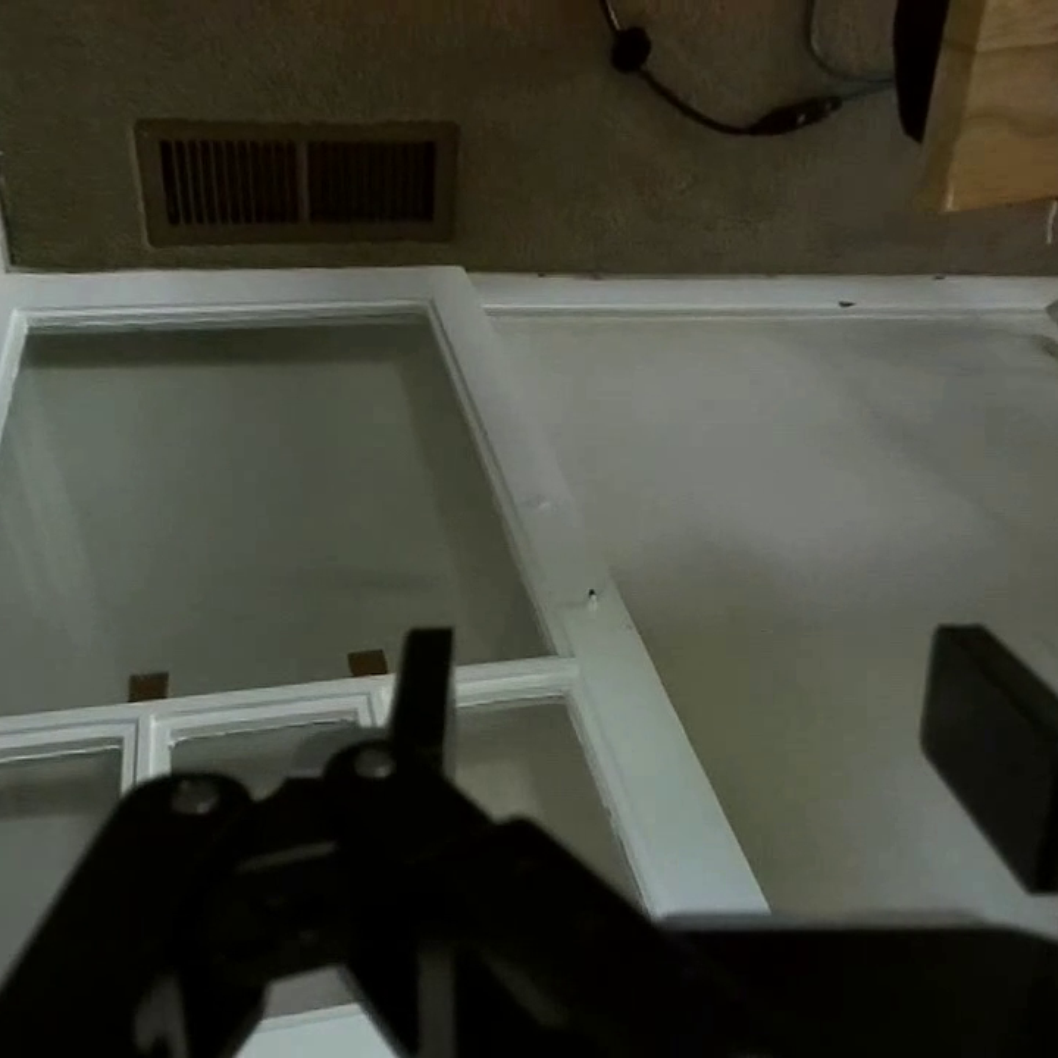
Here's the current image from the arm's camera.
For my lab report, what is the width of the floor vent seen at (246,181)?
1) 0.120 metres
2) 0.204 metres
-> 1) 0.120 metres
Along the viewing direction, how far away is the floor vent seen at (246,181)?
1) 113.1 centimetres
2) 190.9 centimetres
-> 1) 113.1 centimetres
